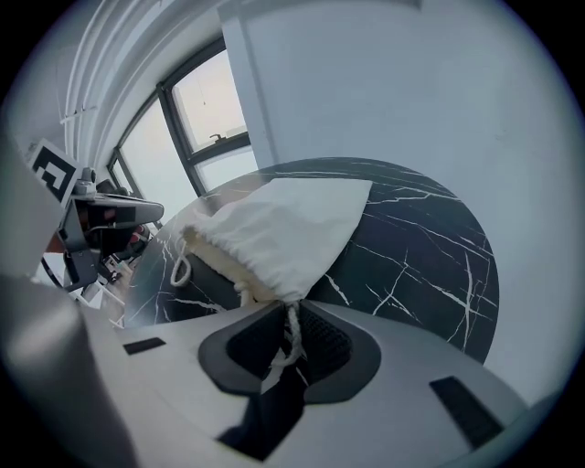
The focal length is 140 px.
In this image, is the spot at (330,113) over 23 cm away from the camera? yes
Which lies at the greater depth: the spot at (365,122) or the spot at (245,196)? spot at (365,122)
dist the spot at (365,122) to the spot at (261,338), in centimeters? 85.0
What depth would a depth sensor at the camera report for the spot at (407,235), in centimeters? 14.7
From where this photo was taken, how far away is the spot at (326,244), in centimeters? 15.2
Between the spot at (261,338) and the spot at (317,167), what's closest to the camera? spot at (261,338)
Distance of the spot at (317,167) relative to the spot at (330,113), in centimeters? 38.1
